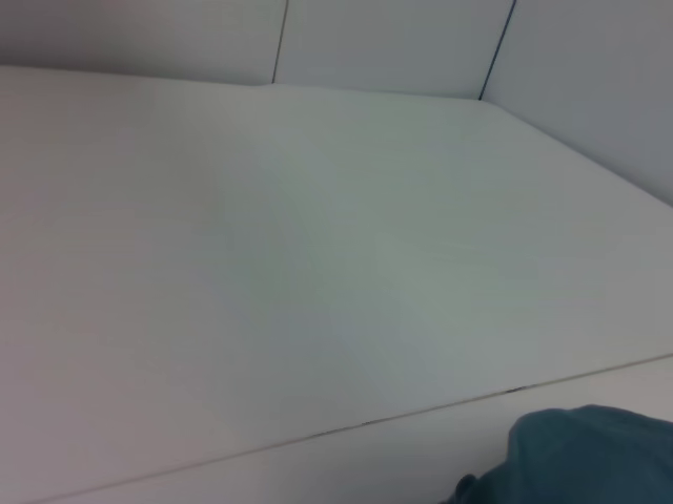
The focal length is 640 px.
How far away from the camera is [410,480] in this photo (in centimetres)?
32.4

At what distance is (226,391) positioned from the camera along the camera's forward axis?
1.147ft

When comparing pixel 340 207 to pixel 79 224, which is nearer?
pixel 79 224

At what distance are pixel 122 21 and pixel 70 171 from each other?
299 millimetres

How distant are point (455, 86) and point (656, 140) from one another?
0.320 meters

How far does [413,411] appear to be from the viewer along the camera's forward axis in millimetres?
371

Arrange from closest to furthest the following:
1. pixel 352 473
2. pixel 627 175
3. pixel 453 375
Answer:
pixel 352 473 → pixel 453 375 → pixel 627 175

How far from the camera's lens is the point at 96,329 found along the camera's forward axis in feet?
1.217

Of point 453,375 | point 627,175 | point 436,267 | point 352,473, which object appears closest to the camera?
point 352,473

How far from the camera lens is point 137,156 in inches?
22.85

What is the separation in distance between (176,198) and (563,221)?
40.6 cm

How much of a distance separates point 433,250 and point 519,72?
576 millimetres

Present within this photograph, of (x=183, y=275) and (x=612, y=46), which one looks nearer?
(x=183, y=275)

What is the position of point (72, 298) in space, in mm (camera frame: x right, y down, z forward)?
(-156, 26, 390)

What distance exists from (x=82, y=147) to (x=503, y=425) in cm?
42.3

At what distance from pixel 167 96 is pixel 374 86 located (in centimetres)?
34.2

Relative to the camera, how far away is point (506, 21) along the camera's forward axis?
1.014m

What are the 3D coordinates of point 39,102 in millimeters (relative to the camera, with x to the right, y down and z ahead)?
(-286, -152, 637)

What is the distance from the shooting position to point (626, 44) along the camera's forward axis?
862 mm

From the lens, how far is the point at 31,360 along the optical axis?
0.339 metres

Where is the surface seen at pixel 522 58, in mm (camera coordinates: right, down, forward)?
(298, -309, 1004)

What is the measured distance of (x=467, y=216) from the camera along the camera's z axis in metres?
0.634

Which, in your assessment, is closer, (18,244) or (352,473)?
(352,473)
